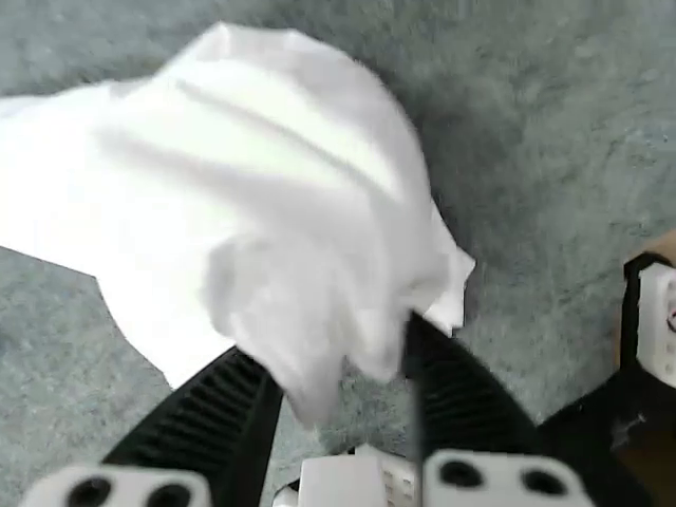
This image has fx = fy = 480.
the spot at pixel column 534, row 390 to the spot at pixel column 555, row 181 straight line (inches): 4.3
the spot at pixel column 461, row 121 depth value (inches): 9.0
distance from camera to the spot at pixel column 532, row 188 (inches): 9.2
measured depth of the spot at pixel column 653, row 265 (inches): 9.1
